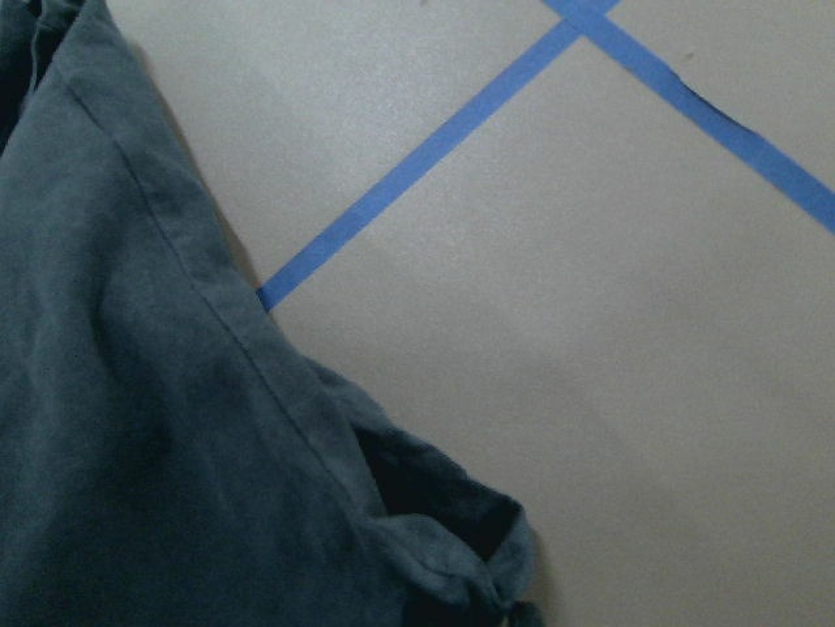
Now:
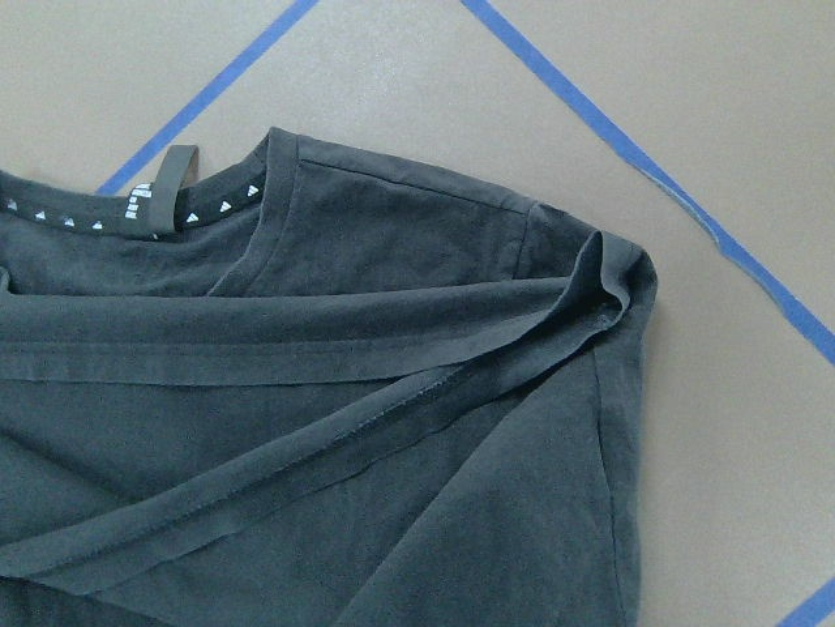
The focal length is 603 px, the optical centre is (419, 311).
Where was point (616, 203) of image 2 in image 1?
out of view
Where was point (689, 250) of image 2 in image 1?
out of view
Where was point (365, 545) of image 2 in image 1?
out of view
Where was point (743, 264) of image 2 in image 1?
out of view
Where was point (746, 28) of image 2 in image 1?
out of view
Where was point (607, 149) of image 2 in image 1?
out of view
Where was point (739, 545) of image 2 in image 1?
out of view
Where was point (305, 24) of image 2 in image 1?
[443, 173]
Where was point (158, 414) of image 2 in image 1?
out of view
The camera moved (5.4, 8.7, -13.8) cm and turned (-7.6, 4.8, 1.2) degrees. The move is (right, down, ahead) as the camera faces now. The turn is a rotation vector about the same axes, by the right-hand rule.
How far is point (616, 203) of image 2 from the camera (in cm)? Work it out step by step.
Same point in image 1: out of view, so can't triangulate
Estimated depth ≈ 30.1 cm
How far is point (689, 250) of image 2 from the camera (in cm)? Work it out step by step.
Same point in image 1: out of view, so can't triangulate
Estimated depth ≈ 29.2 cm
